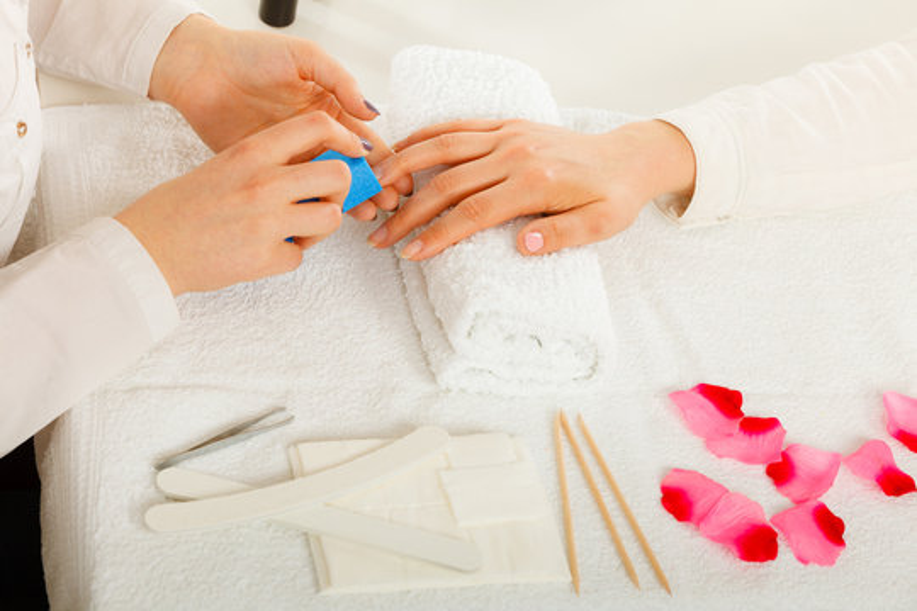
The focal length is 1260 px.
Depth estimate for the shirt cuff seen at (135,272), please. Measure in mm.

Around 682 millimetres

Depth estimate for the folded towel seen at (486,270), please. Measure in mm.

Around 724 millimetres

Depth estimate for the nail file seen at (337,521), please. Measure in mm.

Around 660 millimetres

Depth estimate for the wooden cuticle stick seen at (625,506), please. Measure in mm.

Around 712 millimetres

